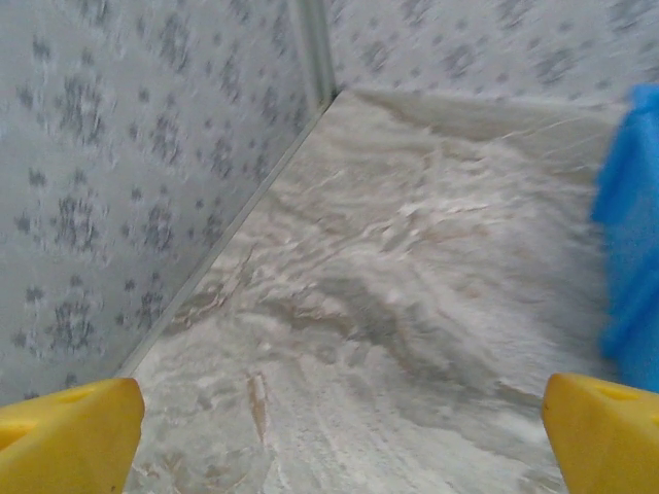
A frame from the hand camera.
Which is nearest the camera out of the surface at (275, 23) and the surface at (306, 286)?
The surface at (306, 286)
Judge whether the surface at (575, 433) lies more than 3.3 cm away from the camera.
Yep
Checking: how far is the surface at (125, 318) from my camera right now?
Approximately 38.6 cm
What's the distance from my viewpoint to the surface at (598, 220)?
Approximately 36.4 cm
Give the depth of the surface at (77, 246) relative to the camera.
Approximately 32.5 cm
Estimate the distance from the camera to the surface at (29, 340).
Approximately 30.5 cm
